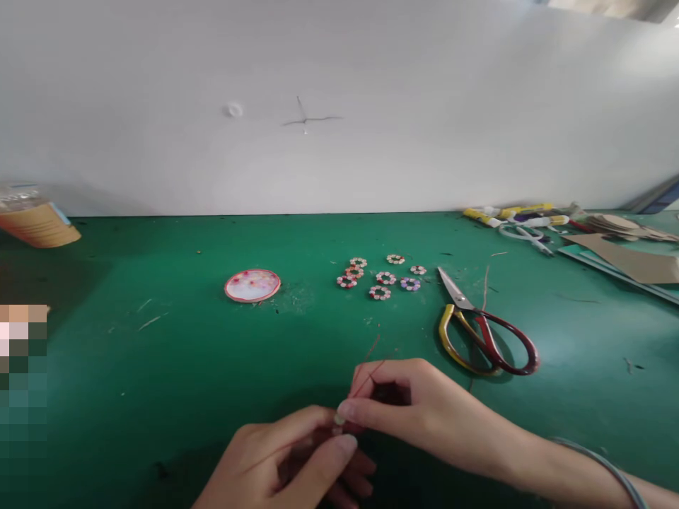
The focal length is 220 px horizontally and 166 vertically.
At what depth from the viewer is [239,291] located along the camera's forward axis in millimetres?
299

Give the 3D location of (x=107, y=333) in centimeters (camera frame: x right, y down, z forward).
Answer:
(-26.4, 11.9, 23.4)

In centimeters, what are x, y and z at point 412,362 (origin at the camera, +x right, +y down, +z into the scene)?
(5.5, 10.9, 17.0)

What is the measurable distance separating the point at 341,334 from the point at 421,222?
0.42 meters

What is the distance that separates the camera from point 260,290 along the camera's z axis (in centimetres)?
30.2

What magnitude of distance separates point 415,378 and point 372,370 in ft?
0.10

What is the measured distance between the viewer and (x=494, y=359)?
241 mm

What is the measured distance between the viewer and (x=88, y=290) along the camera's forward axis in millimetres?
283

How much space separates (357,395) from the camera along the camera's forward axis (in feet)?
0.53

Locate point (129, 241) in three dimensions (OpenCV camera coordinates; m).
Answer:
(-0.392, -0.033, 0.387)

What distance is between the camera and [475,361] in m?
0.24

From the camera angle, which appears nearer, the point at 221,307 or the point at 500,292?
the point at 221,307

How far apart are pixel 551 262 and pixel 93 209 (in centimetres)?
91.6

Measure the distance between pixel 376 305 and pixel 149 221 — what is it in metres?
0.52

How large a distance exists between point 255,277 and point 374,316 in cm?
18.5

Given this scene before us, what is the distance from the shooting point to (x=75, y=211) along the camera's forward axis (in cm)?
40.9

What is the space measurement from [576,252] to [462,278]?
1.005 ft

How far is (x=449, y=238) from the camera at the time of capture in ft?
1.61

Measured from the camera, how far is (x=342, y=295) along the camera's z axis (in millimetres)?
314
